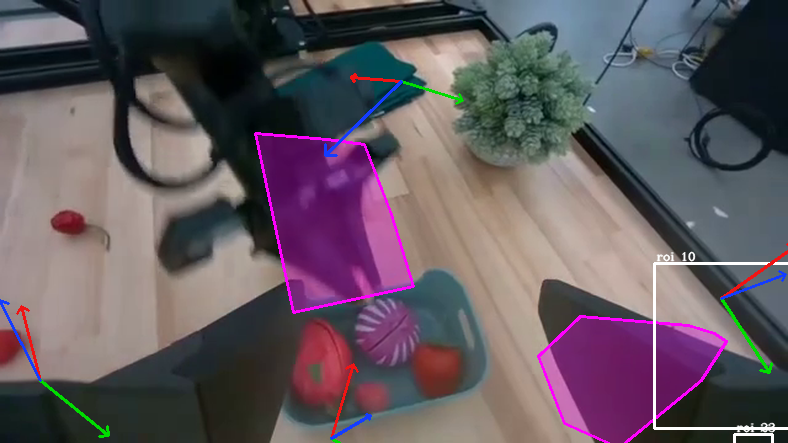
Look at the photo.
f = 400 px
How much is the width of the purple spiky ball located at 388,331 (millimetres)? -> 51 mm or so.
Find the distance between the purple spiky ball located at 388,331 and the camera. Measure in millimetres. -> Around 317 mm.
